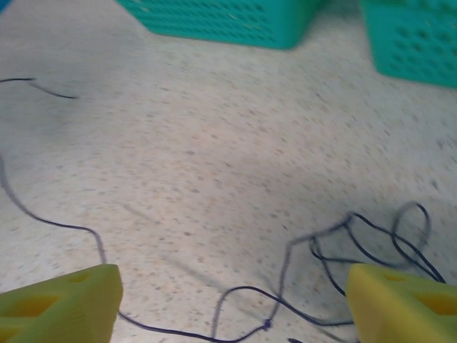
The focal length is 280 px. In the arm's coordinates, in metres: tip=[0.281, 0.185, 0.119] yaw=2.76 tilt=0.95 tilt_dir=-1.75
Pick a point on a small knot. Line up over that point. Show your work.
Small knot: at (267, 324)
Where the gripper would land: (278, 295)
Error right in the image ≈ -0.009 m
Error up in the image ≈ -0.018 m
Image right, in the arm's axes = (cos(yaw), sin(yaw)) = (cos(2.76), sin(2.76)) = (-0.928, 0.372)
Image up, in the arm's axes = (-sin(yaw), cos(yaw)) = (-0.372, -0.928)
Move = error right × image right + error up × image up = -0.009 × (-0.928, 0.372) + (-0.018) × (-0.372, -0.928) = (0.015, 0.013) m
Target = tip + move = (0.281, 0.185) + (0.015, 0.013) = (0.296, 0.198) m
Distance to move = √(0.015² + 0.013²) = 0.01985 m
Lined up before moving (within 0.02 m)? 0.01985 < 0.02, so yes
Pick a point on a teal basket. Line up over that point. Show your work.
Teal basket: at (275, 24)
Where the gripper would land: (278, 295)
Error right in the image ≈ 0.020 m
Error up in the image ≈ 0.204 m
Image right, in the arm's axes = (cos(yaw), sin(yaw)) = (cos(2.76), sin(2.76)) = (-0.928, 0.372)
Image up, in the arm's axes = (-sin(yaw), cos(yaw)) = (-0.372, -0.928)
Move = error right × image right + error up × image up = 0.020 × (-0.928, 0.372) + 0.204 × (-0.372, -0.928) = (-0.094, -0.182) m
Target = tip + move = (0.281, 0.185) + (-0.094, -0.182) = (0.187, 0.003) m
Distance to move = √((-0.094)² + (-0.182)²) = 0.205 m
Lined up before moving (within 0.02 m)? 0.205 ≥ 0.02, so no
